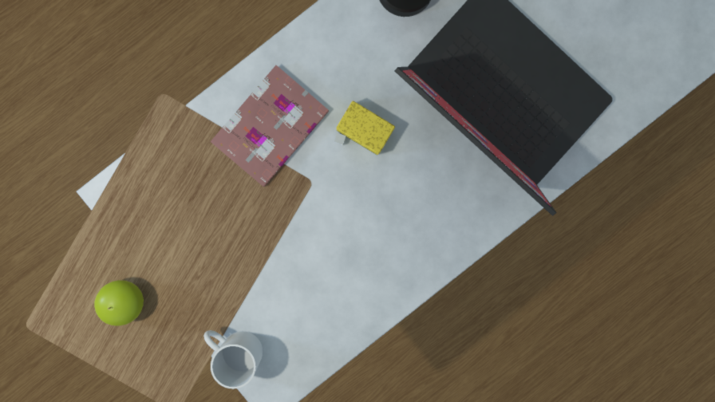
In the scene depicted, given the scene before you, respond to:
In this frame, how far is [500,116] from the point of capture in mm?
1035

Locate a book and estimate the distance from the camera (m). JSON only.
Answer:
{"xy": [270, 126], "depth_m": 1.022}

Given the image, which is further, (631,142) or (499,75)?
(631,142)

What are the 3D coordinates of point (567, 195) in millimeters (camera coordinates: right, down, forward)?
(754, -21, 1992)

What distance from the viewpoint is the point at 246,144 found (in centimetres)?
102.2

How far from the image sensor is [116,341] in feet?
3.416

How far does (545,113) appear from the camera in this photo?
1.038m

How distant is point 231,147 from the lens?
3.351 ft

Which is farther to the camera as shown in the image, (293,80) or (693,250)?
(693,250)

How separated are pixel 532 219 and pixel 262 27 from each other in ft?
3.856

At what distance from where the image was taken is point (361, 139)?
3.286 ft

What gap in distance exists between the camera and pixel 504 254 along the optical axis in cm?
199.2

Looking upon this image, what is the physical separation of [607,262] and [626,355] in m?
0.348

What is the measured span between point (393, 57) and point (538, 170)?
34.4 centimetres

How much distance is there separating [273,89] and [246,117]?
0.071m

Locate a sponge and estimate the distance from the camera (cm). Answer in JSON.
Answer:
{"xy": [365, 128], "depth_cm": 100.1}

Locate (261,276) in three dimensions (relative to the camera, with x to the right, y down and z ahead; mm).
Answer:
(-181, 142, 1045)

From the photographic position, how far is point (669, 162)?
6.554 feet

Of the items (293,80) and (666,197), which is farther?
(666,197)

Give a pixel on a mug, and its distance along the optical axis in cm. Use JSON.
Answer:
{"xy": [235, 359], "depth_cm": 104.4}

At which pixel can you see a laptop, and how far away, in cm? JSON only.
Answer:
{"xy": [507, 90], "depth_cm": 103.3}
